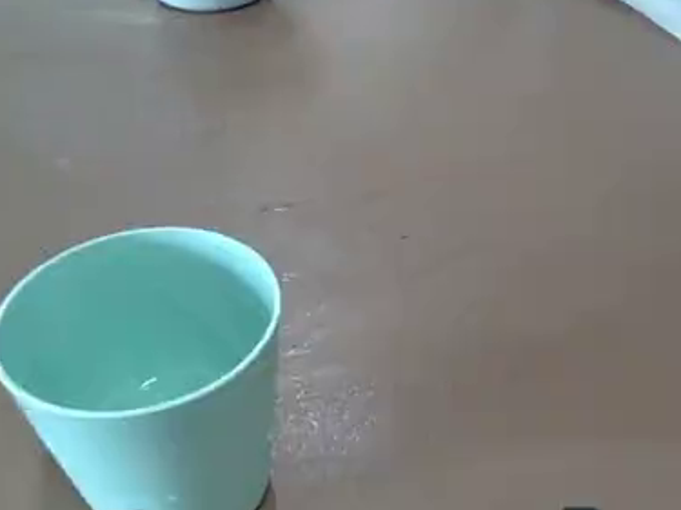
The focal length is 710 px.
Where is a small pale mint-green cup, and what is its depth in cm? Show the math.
Location: (133, 347)
Opposite edges: (80, 246), (258, 500)
Span in pixels = sqrt((258 - 80)^2 + (500 - 246)^2) = 310 px
Real span ≈ 9.8 cm
Distance = focal length * real span / span in pixels = 710 * 9.8 / 310 = 22.4 cm
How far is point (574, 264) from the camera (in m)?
0.351
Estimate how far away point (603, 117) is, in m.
0.482
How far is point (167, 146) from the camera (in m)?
0.427
